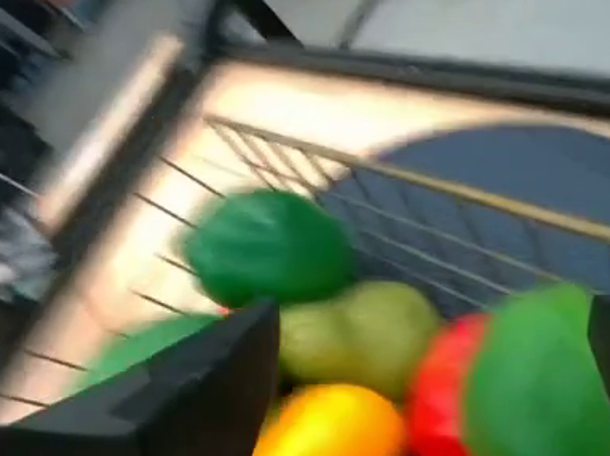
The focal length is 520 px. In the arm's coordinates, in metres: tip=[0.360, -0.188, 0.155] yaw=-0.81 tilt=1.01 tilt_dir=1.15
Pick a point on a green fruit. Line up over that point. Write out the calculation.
Green fruit: pixel (550, 397)
Where the gripper would land: (517, 376)
Gap right in the picture ≈ 0.009 m
Gap up in the picture ≈ -0.007 m
Picture right, in the arm's axes = (cos(yaw), sin(yaw)) = (cos(-0.81), sin(-0.81)) = (0.689, -0.724)
Picture up, in the arm's axes = (-sin(yaw), cos(yaw)) = (0.724, 0.689)
Move = gap right · picture right + gap up · picture up = 0.009 · (0.689, -0.724) + (-0.007) · (0.724, 0.689) = (0.001, -0.011) m
Goal = tip + move = (0.360, -0.188) + (0.001, -0.011) = (0.361, -0.199) m
Distance to move = √(0.001² + (-0.011)²) = 0.011 m
Lined up before the move (within 0.02 m)? 0.011 < 0.02, so yes
